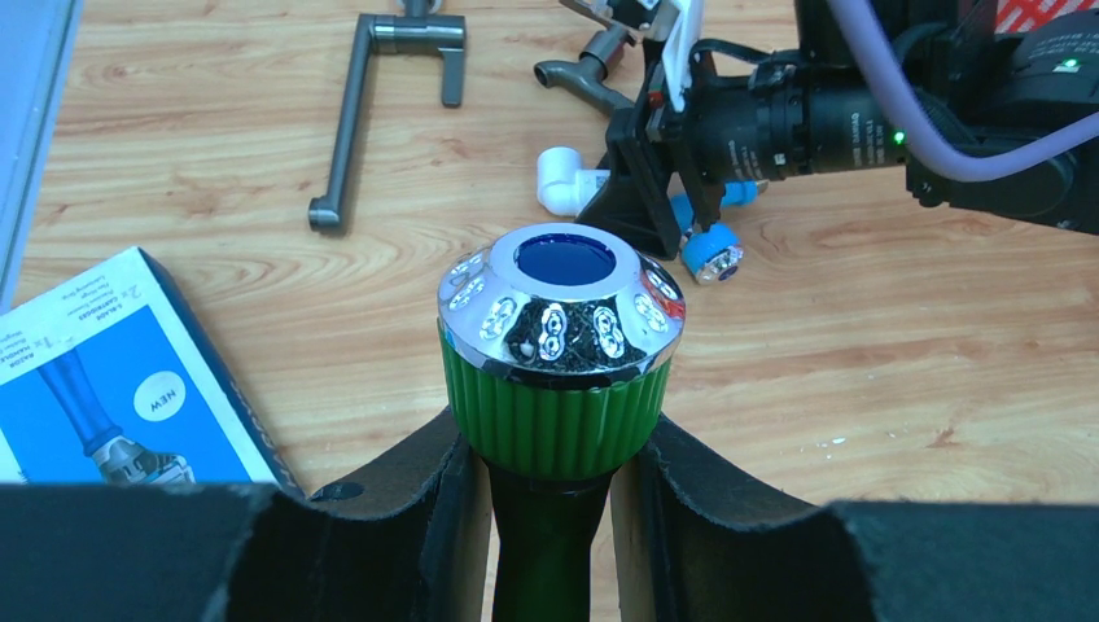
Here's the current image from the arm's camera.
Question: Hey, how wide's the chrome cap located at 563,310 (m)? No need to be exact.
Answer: roughly 0.04 m

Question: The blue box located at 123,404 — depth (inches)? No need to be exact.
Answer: roughly 12 in

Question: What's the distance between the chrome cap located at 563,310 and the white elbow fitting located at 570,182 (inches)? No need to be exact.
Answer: roughly 13 in

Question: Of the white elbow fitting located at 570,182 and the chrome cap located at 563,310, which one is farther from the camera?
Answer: the white elbow fitting

